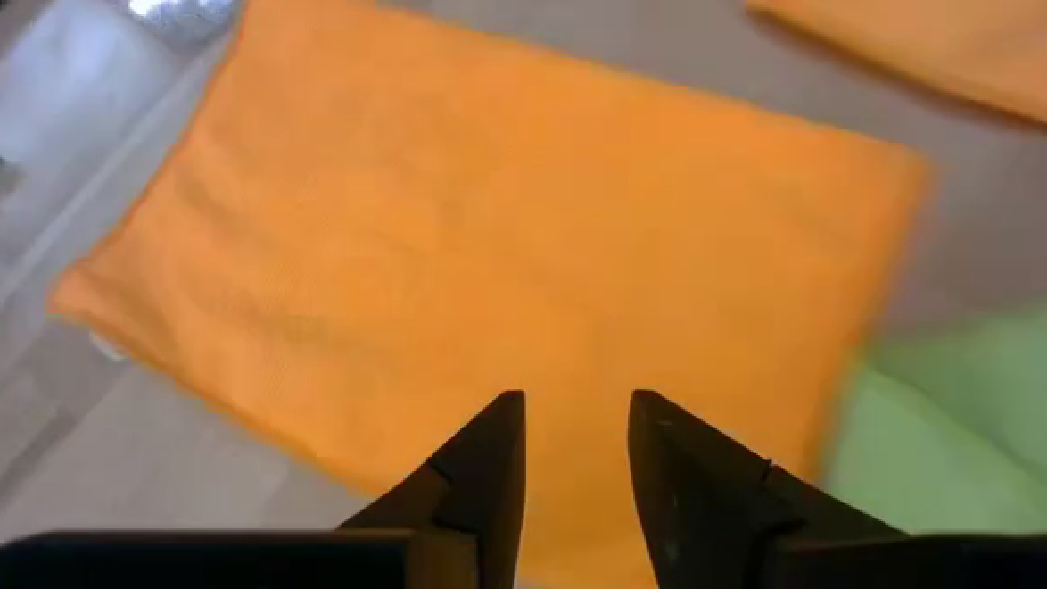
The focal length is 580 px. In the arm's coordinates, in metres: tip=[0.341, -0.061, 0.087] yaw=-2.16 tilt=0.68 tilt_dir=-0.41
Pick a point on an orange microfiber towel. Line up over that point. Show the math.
Orange microfiber towel: pixel (455, 216)
Where the gripper would land: (594, 470)
Gap right in the picture ≈ -0.054 m
Gap up in the picture ≈ 0.104 m
Picture right, in the arm's axes = (cos(yaw), sin(yaw)) = (cos(-2.16), sin(-2.16)) = (-0.556, -0.831)
Picture up, in the arm's axes = (-sin(yaw), cos(yaw)) = (0.831, -0.556)
Move = gap right × picture right + gap up × picture up = -0.054 × (-0.556, -0.831) + 0.104 × (0.831, -0.556) = (0.116, -0.013) m
Goal = tip + move = (0.341, -0.061) + (0.116, -0.013) = (0.457, -0.074) m
Length of the move = √(0.116² + (-0.013)²) = 0.117 m
Lined up already (within 0.02 m)? 0.117 ≥ 0.02, so no
